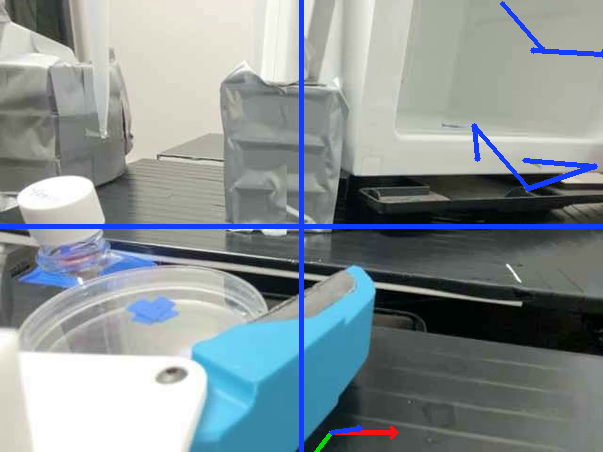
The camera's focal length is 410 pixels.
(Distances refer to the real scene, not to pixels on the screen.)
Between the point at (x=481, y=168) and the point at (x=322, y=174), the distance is 17 centimeters.
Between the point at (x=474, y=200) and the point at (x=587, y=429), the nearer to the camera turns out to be the point at (x=587, y=429).
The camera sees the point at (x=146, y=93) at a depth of 120 centimeters.
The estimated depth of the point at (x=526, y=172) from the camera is 42 centimeters.
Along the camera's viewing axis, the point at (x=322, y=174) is 32 centimeters out.
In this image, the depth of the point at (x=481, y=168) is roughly 39 centimeters.
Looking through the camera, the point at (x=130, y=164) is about 52 centimeters away.
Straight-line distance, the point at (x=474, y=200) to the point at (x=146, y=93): 110 centimeters.
